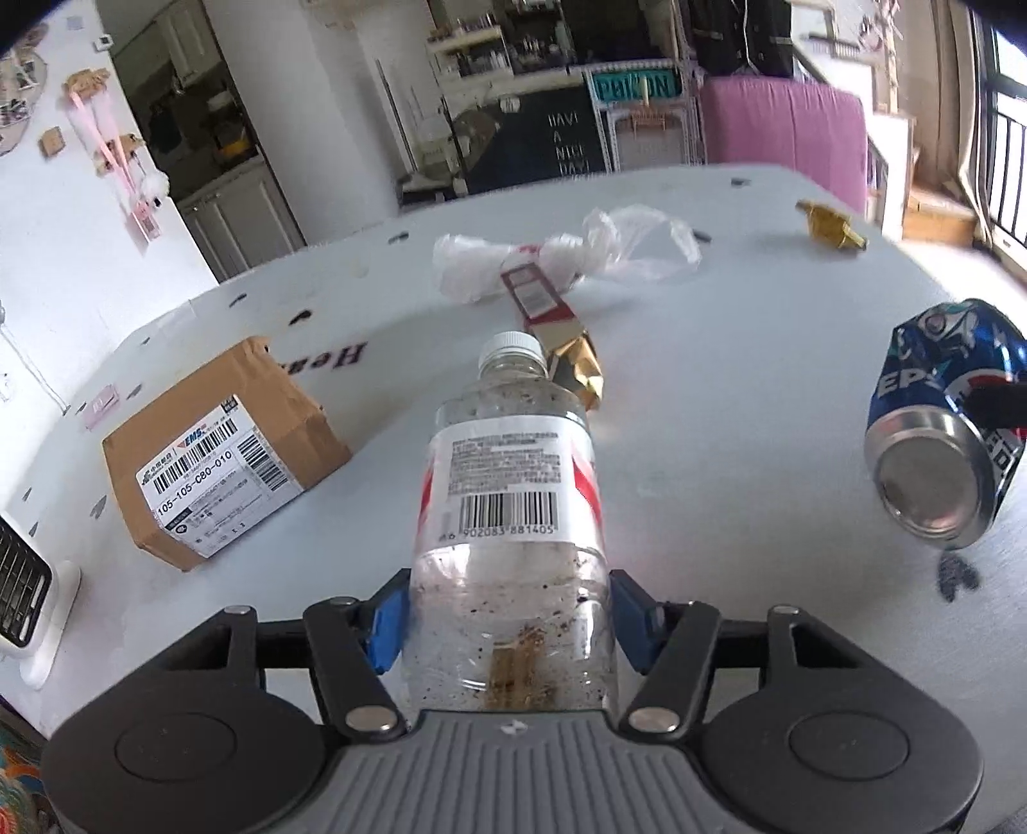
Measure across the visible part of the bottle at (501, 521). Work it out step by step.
Real size: about 4.5 cm
Endpoints: (419, 521), (601, 522)
Size in the image = sqrt((601 - 419)^2 + (522 - 521)^2) = 182 px
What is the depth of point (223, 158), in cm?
164.5
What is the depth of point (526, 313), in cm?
23.9
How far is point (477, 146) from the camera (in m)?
1.725
